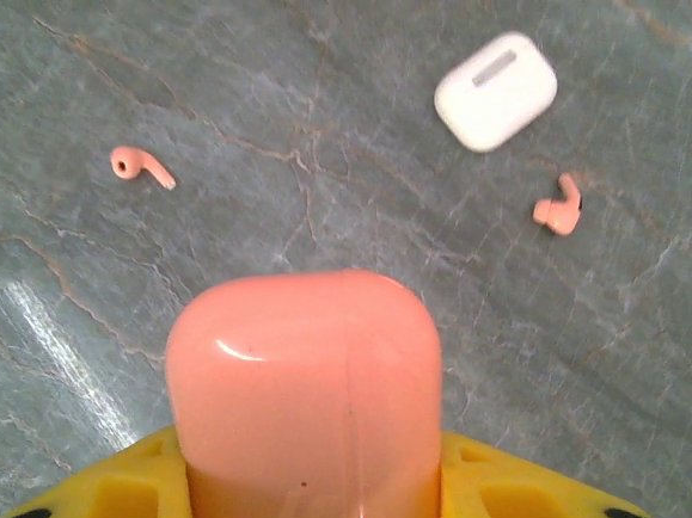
A gripper closing on the white case at <495, 91> needs an opening of about 5.9 cm.
In this photo, of the coral-pink charging case at <301, 412> and the white case at <495, 91>, the one closer to the camera is the coral-pink charging case.
The vector from the coral-pink charging case at <301, 412> to the white case at <495, 91> has a length of 21.5 cm.
